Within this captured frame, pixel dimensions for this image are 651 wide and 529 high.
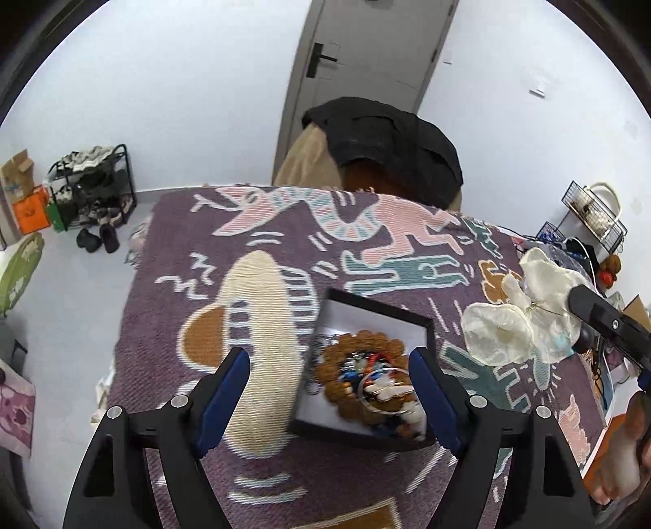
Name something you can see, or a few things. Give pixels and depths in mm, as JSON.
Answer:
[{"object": "jewelry", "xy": [366, 378], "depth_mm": 197}, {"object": "black box", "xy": [423, 325], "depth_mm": 219}, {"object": "patterned purple cloth", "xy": [171, 252], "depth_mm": 259}, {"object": "pearly white flower ornament", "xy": [525, 309], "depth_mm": 127}]

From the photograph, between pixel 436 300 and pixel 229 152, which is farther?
pixel 229 152

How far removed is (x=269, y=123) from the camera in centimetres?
127.9

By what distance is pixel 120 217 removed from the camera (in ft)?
3.776

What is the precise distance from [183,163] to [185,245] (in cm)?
146.4

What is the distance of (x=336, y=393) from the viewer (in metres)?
0.184

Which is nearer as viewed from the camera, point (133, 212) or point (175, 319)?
point (175, 319)

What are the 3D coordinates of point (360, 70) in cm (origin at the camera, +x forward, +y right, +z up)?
(109.3, 19.6, 128.1)

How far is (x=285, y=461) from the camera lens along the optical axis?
158mm

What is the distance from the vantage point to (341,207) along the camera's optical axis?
391mm

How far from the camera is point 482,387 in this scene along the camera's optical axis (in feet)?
0.793

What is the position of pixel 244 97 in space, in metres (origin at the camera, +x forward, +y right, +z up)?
(1.099, -0.480, 1.072)

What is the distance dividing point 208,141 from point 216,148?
7.5cm

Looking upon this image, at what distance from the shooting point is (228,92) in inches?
41.04

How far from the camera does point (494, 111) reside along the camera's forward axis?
81.5 cm

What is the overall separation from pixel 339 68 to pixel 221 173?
1.020 metres

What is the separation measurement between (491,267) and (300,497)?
1.610ft

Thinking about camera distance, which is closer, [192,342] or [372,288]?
[192,342]
